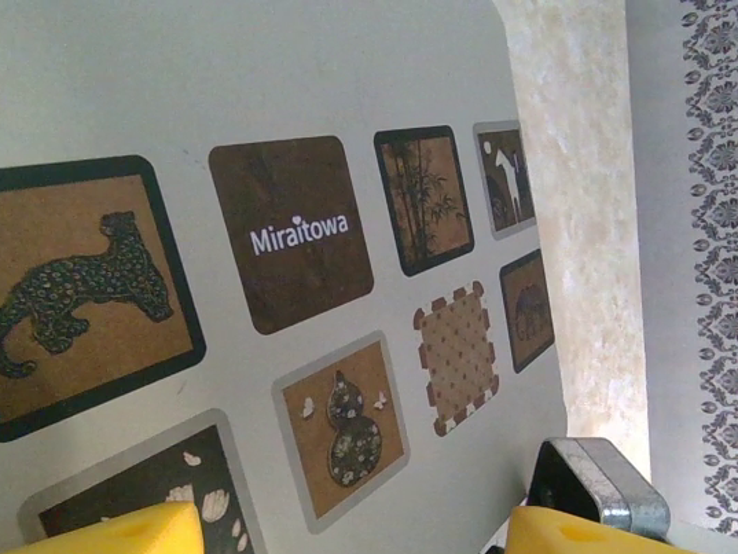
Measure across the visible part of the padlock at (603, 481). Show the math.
True span ≈ 4.3 cm
Endpoints: (536, 464), (661, 497)
Span in the image = sqrt((661 - 536)^2 + (497 - 464)^2) = 129 px
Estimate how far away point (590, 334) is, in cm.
46.5
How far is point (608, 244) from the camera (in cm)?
50.0
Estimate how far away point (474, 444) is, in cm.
17.3
